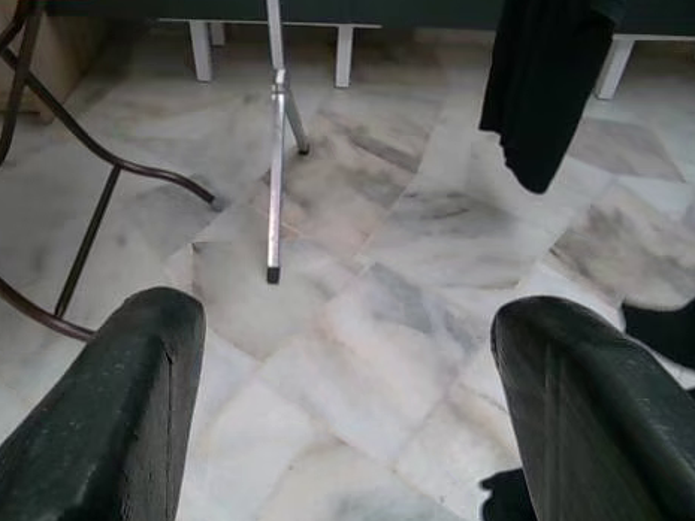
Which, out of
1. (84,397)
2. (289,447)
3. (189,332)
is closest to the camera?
(84,397)

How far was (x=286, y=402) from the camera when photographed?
0.931 metres

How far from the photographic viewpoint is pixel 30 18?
2.985 ft

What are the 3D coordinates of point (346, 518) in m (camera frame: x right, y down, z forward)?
(-0.002, 0.353, 0.811)

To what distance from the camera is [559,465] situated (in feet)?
0.260

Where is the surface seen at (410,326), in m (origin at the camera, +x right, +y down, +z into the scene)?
(0.108, 0.116, 1.058)

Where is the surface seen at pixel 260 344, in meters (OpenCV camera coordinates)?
(-0.146, 0.142, 1.008)

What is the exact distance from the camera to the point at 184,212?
1.242 meters

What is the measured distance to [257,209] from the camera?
1.263 meters

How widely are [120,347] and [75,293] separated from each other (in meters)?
1.094

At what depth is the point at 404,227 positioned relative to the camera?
124.5 cm

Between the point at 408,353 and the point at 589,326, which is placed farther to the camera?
the point at 408,353

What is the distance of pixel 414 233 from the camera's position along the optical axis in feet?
4.051

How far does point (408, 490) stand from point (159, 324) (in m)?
0.836

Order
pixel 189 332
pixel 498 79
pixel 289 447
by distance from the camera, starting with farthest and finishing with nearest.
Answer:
pixel 498 79
pixel 289 447
pixel 189 332

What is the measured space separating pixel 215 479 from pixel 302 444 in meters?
0.135

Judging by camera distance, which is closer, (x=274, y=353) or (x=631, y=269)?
(x=274, y=353)

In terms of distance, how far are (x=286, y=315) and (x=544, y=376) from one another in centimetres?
98.7

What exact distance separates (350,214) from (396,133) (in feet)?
1.096

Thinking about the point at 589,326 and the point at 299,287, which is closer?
the point at 589,326

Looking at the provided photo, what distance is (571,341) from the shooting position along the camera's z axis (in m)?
0.080

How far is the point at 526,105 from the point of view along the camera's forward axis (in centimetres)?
104.6

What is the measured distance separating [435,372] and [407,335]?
8.6cm
